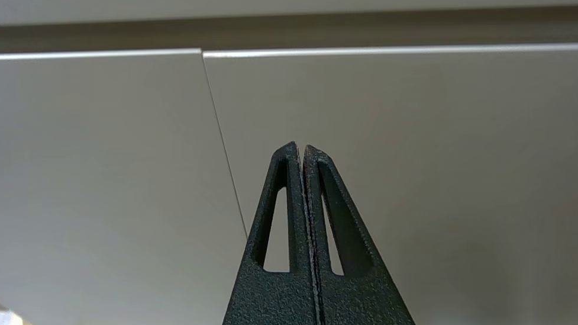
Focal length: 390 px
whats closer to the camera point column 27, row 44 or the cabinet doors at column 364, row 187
point column 27, row 44
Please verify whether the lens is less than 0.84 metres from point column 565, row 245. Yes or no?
yes
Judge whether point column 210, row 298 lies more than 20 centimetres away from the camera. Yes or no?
yes
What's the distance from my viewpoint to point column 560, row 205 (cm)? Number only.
37.2
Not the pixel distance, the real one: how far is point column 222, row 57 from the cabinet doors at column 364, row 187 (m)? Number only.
0.182
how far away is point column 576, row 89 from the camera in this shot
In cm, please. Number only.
28.1
